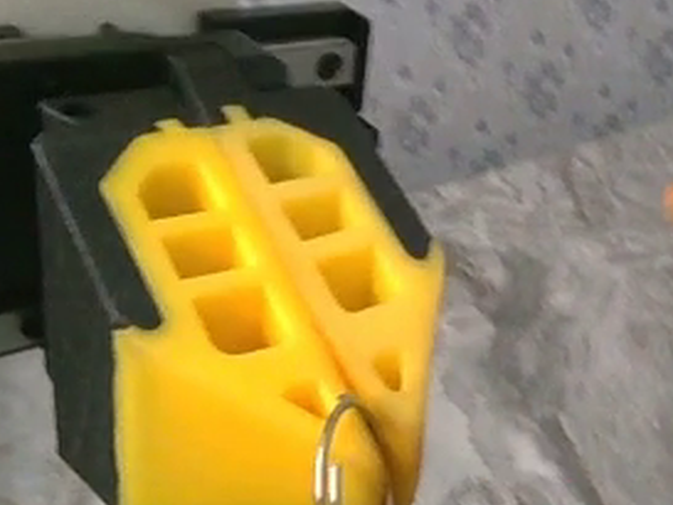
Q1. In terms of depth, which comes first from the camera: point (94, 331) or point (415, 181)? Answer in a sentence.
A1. I'd say point (94, 331).

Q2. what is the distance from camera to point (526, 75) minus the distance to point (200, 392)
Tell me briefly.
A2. 26.1 inches more distance.

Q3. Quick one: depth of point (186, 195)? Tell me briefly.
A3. Around 5.9 inches.

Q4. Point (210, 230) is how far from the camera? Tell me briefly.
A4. Depth: 5.5 inches.

